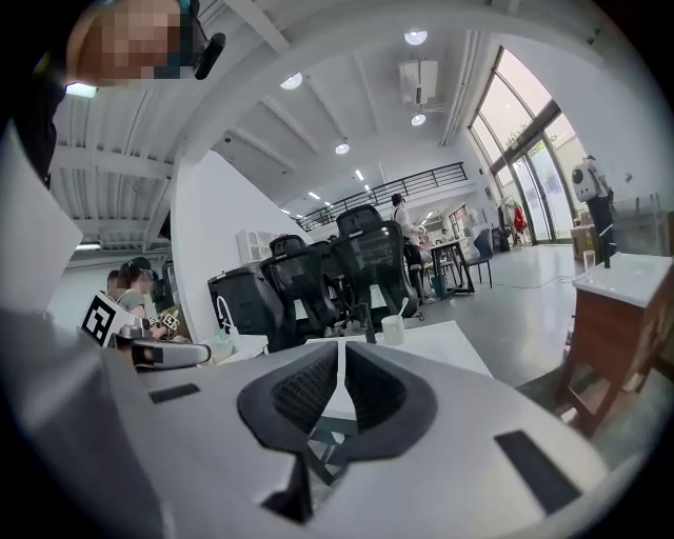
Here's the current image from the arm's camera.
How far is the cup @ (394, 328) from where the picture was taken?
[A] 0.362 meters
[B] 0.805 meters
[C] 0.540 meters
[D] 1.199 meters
C
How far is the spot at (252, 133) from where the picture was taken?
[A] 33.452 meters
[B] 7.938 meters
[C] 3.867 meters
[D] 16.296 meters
C
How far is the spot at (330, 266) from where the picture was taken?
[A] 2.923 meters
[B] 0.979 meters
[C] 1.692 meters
C
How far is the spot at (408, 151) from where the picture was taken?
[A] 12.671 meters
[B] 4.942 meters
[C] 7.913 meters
B
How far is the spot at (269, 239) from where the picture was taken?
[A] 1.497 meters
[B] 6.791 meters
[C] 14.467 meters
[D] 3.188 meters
D
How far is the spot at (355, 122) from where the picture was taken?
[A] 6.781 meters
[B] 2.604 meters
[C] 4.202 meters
C
